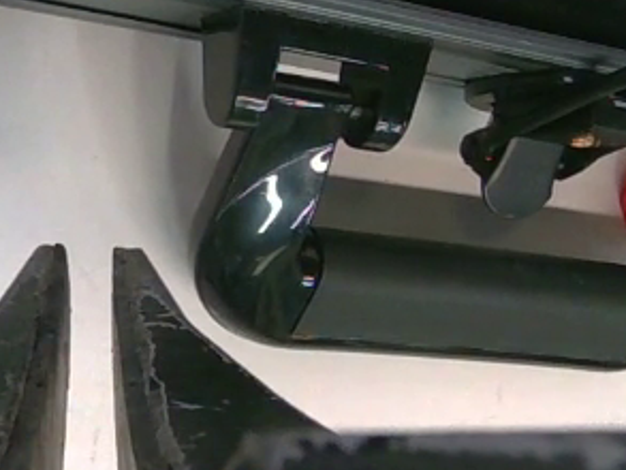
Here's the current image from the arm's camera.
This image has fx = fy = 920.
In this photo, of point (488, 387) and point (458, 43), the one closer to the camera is point (458, 43).
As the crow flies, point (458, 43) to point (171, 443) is 110 millimeters.
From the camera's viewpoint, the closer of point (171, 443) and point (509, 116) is point (171, 443).
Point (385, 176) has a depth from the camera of 219 millimeters.
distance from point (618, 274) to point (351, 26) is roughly 100 millimeters
